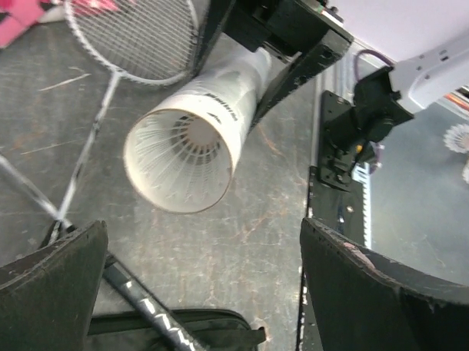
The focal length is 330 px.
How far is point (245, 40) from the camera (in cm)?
31.0
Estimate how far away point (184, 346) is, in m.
0.35
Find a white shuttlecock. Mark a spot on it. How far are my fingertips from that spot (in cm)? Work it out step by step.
Where the fingertips would meet: pixel (202, 227), depth ≈ 14.9 cm
White shuttlecock: pixel (463, 136), depth ≈ 74.7 cm
Forward = object depth - fingertip depth = 74.7 - 14.9 = 59.8 cm
Right of the fingertips ≈ 58.4 cm
Down from the fingertips ≈ -13.0 cm
Total distance = sqrt(forward^2 + right^2 + down^2) = sqrt(59.8^2 + 58.4^2 + (-13.0)^2) = 84.6 cm
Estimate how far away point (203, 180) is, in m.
0.22
